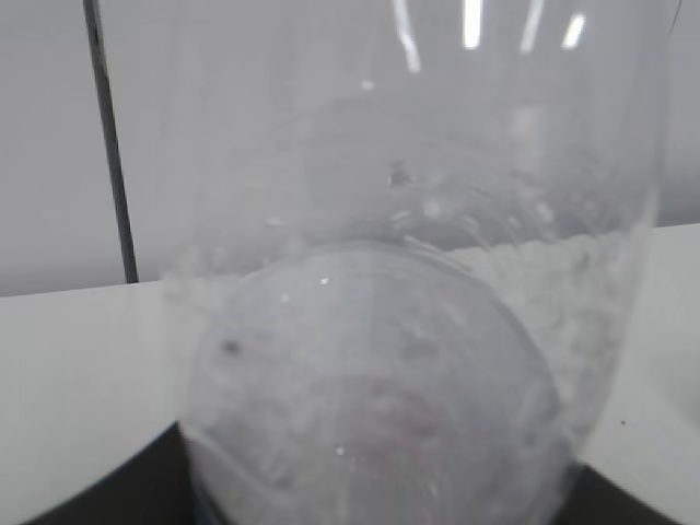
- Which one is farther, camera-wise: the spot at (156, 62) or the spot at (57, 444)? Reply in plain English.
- The spot at (156, 62) sits farther back.
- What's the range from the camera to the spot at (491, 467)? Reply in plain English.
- Maybe 8.9 cm.
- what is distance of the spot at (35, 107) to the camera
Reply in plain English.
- Around 29.8 cm.
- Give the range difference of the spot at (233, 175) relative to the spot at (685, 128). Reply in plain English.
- Close to -9.5 cm.
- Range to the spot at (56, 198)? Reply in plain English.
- Somewhere near 32.4 cm.
